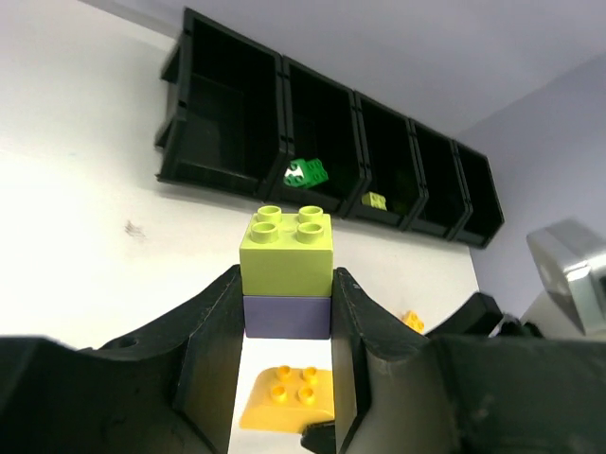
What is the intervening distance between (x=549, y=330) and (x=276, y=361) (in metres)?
0.277

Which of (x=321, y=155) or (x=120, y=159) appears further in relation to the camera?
(x=321, y=155)

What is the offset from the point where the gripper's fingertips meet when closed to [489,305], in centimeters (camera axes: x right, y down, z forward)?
(11.4, 2.4, 6.0)

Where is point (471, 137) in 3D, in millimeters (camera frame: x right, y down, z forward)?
(368, -204, 788)

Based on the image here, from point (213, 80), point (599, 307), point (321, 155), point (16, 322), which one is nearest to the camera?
point (599, 307)

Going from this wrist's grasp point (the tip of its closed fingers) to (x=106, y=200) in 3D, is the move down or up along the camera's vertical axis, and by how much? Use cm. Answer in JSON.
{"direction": "up", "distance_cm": 4.8}

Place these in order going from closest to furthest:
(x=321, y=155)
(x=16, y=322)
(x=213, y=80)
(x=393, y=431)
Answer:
(x=393, y=431) → (x=16, y=322) → (x=213, y=80) → (x=321, y=155)

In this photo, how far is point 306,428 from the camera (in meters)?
0.200

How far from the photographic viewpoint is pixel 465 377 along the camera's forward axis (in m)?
0.032

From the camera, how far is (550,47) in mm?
597

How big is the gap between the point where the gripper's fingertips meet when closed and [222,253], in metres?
0.265

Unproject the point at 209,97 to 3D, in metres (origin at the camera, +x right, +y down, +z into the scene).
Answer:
(-0.111, -0.168, 0.460)

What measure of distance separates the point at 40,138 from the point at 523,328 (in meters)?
0.402

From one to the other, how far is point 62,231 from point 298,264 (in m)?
0.284

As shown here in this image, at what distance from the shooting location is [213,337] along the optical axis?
8.9 centimetres

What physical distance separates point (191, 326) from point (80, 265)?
0.934ft

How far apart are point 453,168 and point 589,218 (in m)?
0.236

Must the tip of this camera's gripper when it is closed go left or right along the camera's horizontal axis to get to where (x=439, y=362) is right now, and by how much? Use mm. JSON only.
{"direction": "right", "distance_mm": 19}

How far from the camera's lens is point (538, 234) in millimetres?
177

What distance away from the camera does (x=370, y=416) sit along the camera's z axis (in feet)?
0.204

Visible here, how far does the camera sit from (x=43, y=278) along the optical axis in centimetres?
29.9

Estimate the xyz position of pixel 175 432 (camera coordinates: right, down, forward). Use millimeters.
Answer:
(-23, 38, 69)

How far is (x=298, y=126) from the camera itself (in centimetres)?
53.6

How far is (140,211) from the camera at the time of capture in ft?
1.194

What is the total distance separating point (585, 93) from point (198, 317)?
791mm

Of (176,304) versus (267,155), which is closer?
(176,304)

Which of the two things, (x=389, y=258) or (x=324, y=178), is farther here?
(x=389, y=258)
